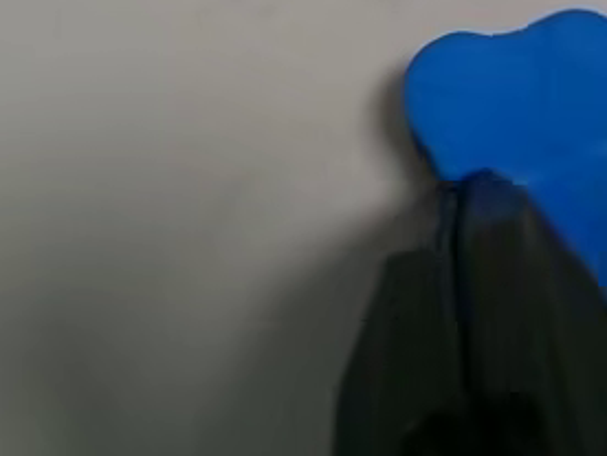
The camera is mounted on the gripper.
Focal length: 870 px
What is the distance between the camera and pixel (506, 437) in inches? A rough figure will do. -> 3 inches
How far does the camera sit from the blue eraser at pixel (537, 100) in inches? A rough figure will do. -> 5 inches
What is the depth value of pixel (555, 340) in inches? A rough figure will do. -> 3 inches
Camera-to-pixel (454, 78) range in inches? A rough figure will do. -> 5 inches
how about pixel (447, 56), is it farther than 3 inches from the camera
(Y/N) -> Y
